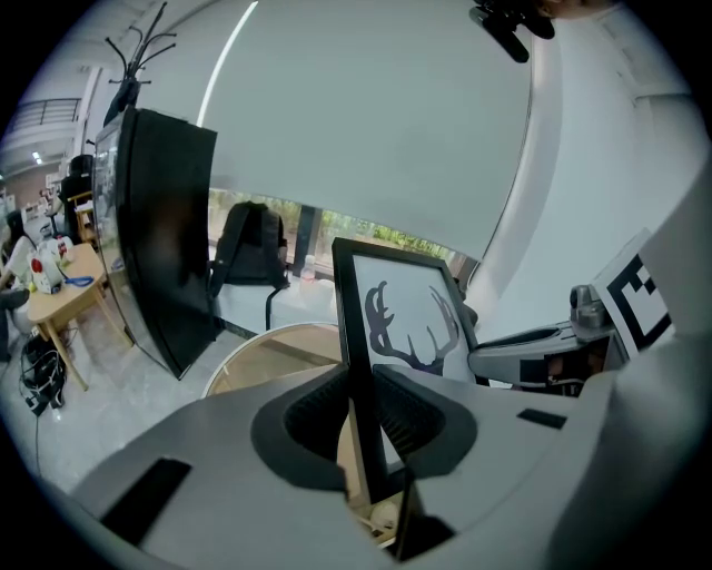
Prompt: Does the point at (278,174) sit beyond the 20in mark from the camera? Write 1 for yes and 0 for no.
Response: 1

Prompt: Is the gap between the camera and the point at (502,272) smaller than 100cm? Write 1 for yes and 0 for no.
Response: 1

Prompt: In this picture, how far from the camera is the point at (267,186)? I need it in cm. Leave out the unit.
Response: 66.7

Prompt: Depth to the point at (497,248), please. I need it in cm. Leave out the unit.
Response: 66.2

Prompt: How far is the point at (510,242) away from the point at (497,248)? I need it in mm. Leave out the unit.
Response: 71

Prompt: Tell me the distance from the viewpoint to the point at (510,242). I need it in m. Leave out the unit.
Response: 0.598

